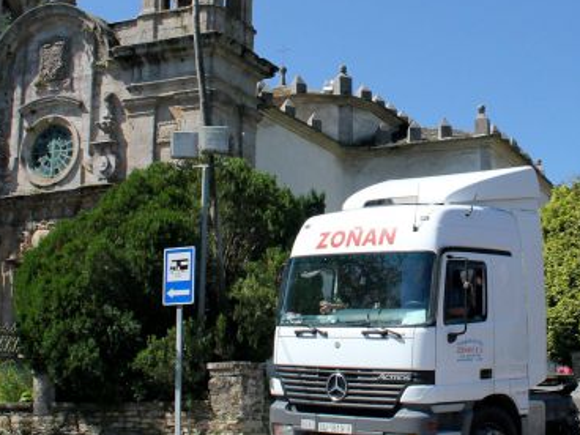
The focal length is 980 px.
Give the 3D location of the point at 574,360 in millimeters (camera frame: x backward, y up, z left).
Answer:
(-24761, -3614, -7214)

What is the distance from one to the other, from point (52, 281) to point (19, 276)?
1.65 meters

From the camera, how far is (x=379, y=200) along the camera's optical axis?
1173 centimetres

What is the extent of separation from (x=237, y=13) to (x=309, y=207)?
13.7 metres

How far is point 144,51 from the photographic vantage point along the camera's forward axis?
30.2 m

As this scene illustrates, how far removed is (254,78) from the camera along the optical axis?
31.0 meters

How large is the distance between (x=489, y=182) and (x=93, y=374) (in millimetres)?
7623

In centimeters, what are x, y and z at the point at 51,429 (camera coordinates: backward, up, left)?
(-1637, -343, 387)

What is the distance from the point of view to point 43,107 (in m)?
32.5

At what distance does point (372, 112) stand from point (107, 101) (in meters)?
16.1

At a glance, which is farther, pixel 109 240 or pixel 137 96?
pixel 137 96

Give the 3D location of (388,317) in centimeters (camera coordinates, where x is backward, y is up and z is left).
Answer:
(-1020, -104, -102)

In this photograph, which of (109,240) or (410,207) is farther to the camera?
(109,240)

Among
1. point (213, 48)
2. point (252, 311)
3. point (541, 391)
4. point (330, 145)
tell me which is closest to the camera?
point (541, 391)

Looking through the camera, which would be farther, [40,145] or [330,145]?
[330,145]

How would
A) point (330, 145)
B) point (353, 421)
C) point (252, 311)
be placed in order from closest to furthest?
point (353, 421)
point (252, 311)
point (330, 145)

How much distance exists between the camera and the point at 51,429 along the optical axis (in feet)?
53.7

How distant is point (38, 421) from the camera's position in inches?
649

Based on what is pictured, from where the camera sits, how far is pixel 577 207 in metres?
28.8

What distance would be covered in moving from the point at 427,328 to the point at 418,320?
136 mm

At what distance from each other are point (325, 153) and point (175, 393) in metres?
25.5

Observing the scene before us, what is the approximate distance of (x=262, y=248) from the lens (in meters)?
18.4

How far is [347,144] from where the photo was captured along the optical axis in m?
41.9
